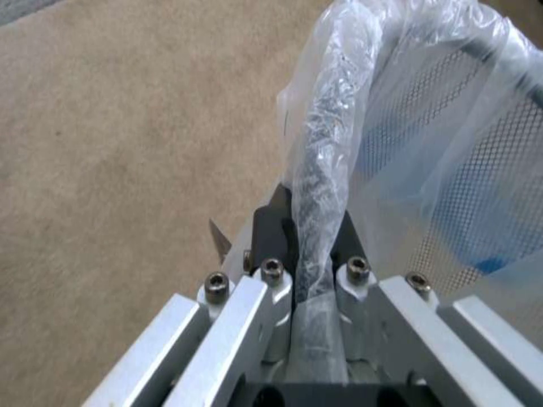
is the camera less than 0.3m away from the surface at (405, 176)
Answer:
Yes.
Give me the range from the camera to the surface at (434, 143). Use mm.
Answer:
Somewhere near 194mm.
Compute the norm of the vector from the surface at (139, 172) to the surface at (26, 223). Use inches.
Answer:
The distance is about 6.6in.
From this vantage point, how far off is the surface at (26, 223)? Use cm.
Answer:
Roughly 40.1cm.
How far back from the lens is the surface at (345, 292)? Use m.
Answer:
Maybe 0.094m.
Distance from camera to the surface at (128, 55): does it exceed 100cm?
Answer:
No.
